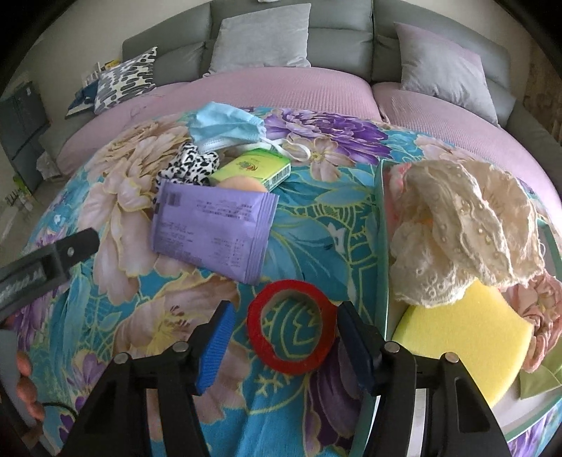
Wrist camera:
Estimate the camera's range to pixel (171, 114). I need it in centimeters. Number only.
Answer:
37.5
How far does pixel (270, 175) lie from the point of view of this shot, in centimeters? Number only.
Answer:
18.1
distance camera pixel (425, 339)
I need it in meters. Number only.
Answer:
0.087
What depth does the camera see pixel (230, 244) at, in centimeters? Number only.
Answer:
14.2
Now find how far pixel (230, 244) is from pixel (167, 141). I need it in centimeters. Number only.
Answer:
25.2
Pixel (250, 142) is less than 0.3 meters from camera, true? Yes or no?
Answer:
Yes
